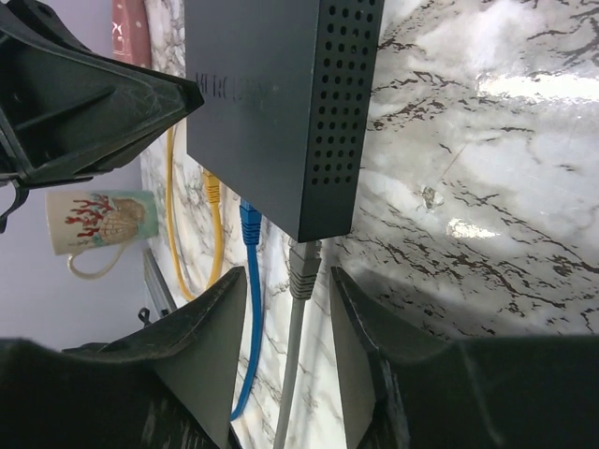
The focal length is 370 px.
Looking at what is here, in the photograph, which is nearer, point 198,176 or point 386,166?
point 386,166

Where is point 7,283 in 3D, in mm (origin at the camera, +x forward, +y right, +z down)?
(631, -513, 100)

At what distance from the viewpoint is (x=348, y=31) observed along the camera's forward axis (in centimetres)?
11.7

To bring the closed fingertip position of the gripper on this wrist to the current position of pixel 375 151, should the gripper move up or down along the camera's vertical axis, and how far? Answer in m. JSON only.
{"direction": "up", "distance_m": 0.047}

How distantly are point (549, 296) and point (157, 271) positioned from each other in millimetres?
632

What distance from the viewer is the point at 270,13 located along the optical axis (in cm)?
13.5

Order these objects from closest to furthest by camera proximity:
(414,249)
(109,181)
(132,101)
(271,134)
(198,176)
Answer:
(414,249), (271,134), (132,101), (198,176), (109,181)

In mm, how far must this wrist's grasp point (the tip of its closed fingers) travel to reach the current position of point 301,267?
9

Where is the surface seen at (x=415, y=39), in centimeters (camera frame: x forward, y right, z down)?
(11.2, 3.5, -5.7)

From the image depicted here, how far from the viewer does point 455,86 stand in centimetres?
10.2

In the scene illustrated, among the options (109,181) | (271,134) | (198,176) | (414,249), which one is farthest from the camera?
(109,181)

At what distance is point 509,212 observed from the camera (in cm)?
9.4

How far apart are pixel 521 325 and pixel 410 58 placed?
0.084 m

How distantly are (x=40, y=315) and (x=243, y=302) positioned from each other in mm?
727

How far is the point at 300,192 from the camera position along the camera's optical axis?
0.435 feet

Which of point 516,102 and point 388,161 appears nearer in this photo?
point 516,102

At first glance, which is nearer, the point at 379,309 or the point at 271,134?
the point at 379,309

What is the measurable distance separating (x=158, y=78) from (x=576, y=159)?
0.543 ft

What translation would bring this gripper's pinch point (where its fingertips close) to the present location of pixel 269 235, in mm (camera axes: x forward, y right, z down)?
(71, -14, -14)

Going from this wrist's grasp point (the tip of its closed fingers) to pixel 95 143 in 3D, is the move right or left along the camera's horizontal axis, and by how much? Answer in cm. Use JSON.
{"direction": "left", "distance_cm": 9.3}

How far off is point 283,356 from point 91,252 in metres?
0.598

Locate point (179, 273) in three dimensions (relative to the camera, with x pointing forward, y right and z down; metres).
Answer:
(0.415, -0.139, 0.053)

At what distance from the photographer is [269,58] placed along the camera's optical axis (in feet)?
0.461

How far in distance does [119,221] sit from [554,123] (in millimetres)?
545

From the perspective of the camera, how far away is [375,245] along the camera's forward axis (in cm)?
13.9

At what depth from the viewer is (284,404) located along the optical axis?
0.662 feet

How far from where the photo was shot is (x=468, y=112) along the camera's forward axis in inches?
3.94
